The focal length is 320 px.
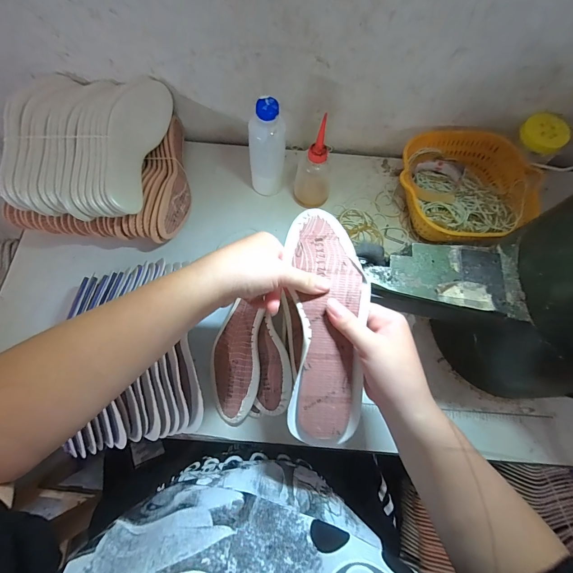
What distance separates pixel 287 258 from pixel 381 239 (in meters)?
0.277

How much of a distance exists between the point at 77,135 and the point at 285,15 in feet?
1.090

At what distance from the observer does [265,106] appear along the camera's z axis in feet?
1.394

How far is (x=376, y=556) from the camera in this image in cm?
22.4

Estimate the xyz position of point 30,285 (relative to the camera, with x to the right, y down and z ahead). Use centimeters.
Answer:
(-43.4, -0.1, 53.6)

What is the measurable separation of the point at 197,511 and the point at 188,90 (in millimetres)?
573

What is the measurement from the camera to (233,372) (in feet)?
1.461

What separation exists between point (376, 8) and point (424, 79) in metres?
0.133

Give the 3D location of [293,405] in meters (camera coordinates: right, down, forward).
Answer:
(0.007, 0.122, 0.326)

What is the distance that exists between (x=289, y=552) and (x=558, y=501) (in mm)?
996

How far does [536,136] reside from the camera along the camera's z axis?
51.2cm

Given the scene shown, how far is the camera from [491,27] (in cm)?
41.0

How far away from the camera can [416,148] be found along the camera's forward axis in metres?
0.549

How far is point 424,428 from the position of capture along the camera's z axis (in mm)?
274

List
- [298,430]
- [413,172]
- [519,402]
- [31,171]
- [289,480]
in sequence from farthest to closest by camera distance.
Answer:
[413,172] > [519,402] > [31,171] > [289,480] > [298,430]

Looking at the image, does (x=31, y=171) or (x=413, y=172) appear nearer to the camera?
(x=31, y=171)

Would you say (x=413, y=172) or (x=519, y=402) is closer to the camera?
(x=519, y=402)

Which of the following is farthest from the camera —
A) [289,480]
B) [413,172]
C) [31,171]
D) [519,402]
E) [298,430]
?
[413,172]

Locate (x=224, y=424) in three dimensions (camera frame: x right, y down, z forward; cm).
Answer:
(-8.9, 19.9, 45.6)

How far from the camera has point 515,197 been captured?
0.533 m

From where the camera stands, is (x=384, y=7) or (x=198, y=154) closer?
(x=384, y=7)

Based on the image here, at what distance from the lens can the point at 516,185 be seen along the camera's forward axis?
20.96 inches

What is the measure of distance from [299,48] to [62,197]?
389 millimetres
